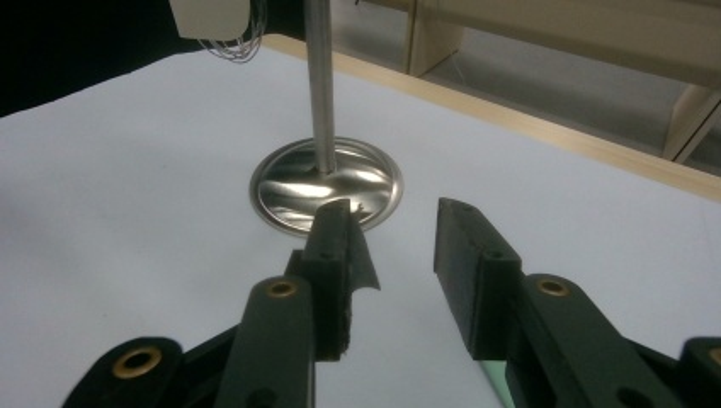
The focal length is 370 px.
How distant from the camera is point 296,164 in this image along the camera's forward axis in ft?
1.217

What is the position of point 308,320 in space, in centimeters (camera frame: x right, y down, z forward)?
(-0.8, 1.9, 6.1)

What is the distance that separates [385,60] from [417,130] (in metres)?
1.867

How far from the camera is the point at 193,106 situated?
0.462 metres

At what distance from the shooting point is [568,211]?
34.3 cm

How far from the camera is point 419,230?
32.3 cm

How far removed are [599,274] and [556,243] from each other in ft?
0.126

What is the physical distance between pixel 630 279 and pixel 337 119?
330mm

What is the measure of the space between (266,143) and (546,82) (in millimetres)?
2066

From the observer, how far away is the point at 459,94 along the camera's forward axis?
538 mm

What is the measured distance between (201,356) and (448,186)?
32.7 centimetres

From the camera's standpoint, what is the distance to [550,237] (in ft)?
1.051

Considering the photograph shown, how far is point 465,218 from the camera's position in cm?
9.2

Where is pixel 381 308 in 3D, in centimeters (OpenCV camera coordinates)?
(1.6, 7.6, 26.8)

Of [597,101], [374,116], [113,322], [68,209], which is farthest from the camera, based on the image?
[597,101]

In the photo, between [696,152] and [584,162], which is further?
[696,152]

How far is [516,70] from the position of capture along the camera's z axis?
211.8 cm

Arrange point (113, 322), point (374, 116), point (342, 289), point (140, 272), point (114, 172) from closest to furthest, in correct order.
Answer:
point (342, 289) < point (113, 322) < point (140, 272) < point (114, 172) < point (374, 116)

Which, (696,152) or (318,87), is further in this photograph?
(696,152)

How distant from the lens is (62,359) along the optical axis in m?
0.238

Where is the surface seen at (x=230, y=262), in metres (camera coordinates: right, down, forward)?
(-0.103, 0.047, 0.296)

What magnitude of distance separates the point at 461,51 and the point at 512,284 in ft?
8.156

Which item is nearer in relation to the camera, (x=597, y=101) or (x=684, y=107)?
(x=684, y=107)
